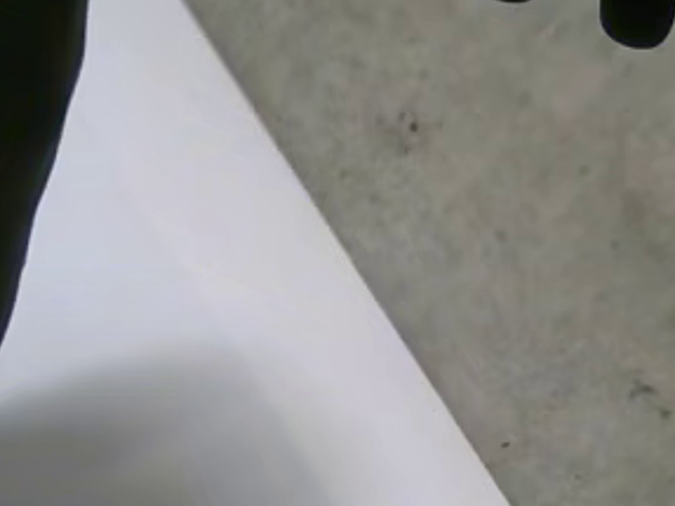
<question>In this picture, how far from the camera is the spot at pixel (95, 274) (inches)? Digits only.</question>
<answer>14.2</answer>
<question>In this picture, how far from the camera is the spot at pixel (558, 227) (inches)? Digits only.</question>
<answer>20.7</answer>
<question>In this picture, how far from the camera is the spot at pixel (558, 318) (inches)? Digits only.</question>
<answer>20.8</answer>
